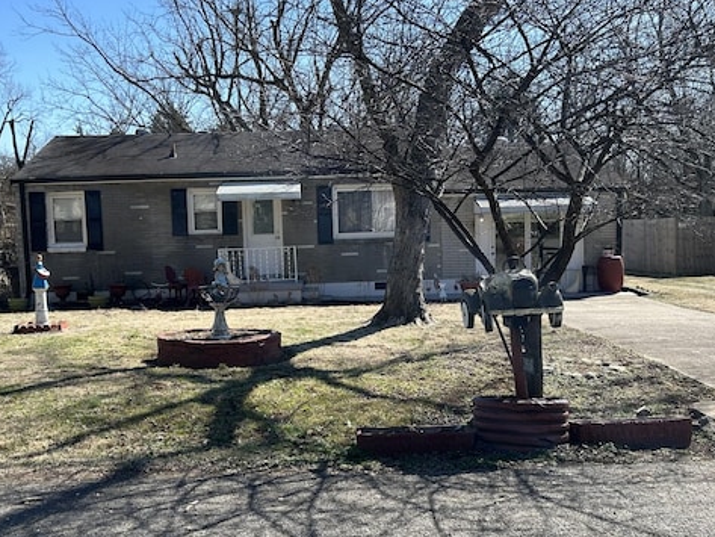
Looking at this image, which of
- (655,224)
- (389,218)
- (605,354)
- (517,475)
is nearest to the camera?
(517,475)

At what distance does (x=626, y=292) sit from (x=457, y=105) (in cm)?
1295

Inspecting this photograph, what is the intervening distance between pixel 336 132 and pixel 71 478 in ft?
12.2

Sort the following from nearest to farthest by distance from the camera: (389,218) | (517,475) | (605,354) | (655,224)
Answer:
(517,475) < (605,354) < (389,218) < (655,224)

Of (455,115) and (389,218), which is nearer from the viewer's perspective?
(455,115)

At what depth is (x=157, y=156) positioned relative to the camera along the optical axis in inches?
712

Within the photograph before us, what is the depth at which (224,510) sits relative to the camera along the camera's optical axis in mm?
4469

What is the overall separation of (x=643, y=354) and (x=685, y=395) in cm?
223

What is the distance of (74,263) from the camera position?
1710cm

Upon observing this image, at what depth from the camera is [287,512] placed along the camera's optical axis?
4.44m

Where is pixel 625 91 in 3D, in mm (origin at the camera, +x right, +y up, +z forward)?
(1925, 1273, 5843)

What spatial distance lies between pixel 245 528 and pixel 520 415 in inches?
88.1

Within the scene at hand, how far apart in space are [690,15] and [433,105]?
1992mm

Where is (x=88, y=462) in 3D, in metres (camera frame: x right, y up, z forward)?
(-1.86, -1.34, 5.48)

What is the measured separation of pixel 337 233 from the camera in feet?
57.0

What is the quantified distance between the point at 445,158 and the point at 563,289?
1191cm

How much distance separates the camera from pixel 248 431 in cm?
618

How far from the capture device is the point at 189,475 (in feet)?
16.9

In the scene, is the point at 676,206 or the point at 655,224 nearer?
the point at 676,206

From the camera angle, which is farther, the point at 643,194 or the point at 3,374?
the point at 3,374

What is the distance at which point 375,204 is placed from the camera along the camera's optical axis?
17410mm

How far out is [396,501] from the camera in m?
4.59

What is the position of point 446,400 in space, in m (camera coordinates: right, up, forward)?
(0.81, -1.19, 7.26)
